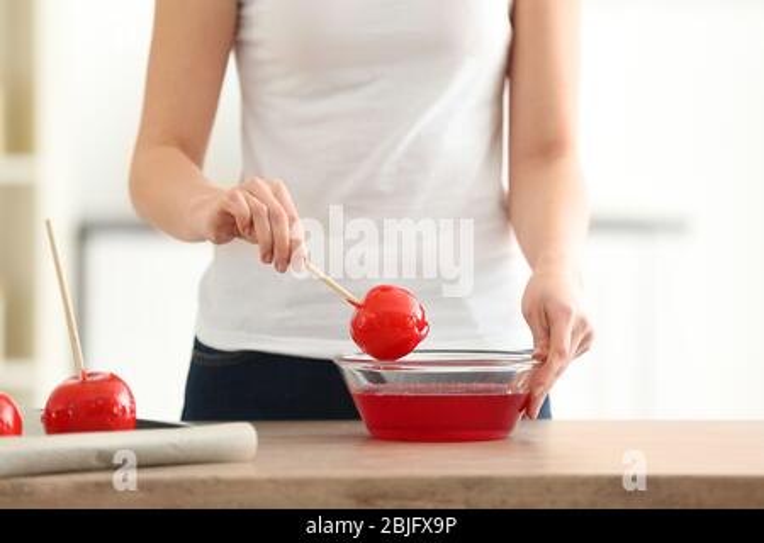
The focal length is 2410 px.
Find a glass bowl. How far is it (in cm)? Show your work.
Pixel: (440, 394)
Edges: (352, 394), (527, 392)
Size in pixels = sqrt((527 - 352)**2 + (394 - 392)**2) = 175 px
True size ~ 14.8 cm
Distance = focal length * true size / size in pixels = 2410 * 14.8 / 175 = 203.8 cm
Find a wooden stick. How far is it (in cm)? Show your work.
Pixel: (67, 302)
Edges: (48, 219), (84, 377)
Size in pixels = sqrt((84 - 48)**2 + (377 - 219)**2) = 162 px
True size ~ 13.5 cm
Distance = focal length * true size / size in pixels = 2410 * 13.5 / 162 = 200.8 cm
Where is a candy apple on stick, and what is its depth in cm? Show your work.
Pixel: (87, 384)
Edges: (46, 221), (97, 430)
Size in pixels = sqrt((97 - 46)**2 + (430 - 221)**2) = 215 px
True size ~ 17.7 cm
Distance = focal length * true size / size in pixels = 2410 * 17.7 / 215 = 198.4 cm
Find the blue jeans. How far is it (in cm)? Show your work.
Pixel: (267, 387)
Edges: (185, 384), (549, 411)
Size in pixels = sqrt((549 - 185)**2 + (411 - 384)**2) = 365 px
True size ~ 34.7 cm
Distance = focal length * true size / size in pixels = 2410 * 34.7 / 365 = 229.1 cm
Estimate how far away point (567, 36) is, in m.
2.363
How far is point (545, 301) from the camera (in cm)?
212.7
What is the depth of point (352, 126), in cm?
232.3
